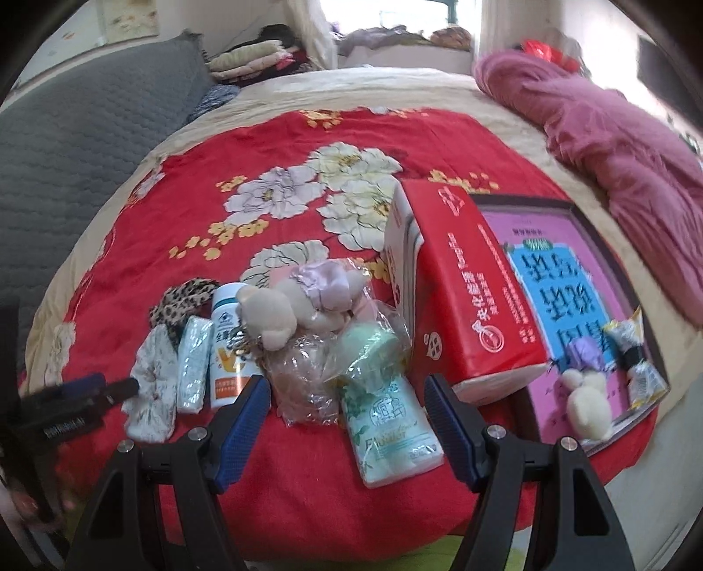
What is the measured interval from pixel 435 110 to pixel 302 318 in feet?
2.215

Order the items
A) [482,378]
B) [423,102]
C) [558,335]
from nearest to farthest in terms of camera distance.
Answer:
[482,378] → [558,335] → [423,102]

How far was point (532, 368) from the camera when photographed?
126 mm

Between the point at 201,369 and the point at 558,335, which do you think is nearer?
the point at 201,369

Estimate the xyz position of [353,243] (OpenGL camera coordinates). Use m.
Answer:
(0.005, 0.067, -0.283)

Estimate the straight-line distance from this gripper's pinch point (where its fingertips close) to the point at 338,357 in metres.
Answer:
0.041

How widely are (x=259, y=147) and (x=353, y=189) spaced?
0.938ft

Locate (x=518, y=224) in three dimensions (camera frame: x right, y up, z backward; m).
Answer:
(0.220, 0.108, -0.288)

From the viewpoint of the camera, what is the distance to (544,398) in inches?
7.01

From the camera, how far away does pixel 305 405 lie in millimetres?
179

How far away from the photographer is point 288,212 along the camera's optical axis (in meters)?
0.326

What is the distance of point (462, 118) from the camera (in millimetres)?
502

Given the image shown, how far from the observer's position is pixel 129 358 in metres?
0.227

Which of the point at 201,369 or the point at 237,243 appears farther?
the point at 237,243

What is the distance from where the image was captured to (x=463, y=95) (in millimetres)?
727

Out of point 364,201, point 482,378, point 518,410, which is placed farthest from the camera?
point 364,201

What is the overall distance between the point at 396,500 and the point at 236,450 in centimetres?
12.2

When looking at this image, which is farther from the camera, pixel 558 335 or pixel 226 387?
pixel 558 335

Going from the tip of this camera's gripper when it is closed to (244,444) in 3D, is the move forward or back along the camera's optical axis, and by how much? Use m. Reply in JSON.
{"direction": "back", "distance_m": 0.045}

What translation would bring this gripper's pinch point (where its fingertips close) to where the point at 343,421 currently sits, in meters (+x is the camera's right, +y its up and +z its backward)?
(-0.005, -0.043, -0.047)

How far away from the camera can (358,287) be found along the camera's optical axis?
0.210 meters

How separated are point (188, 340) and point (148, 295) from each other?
15.7 cm

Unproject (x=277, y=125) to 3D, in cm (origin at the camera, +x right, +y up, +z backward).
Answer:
(-16.0, 41.0, -49.3)

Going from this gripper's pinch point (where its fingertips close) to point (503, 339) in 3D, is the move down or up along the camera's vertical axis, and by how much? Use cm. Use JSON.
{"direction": "up", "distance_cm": 1.9}

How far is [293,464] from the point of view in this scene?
0.166 metres

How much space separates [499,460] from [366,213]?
0.294 meters

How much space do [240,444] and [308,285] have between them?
14.0cm
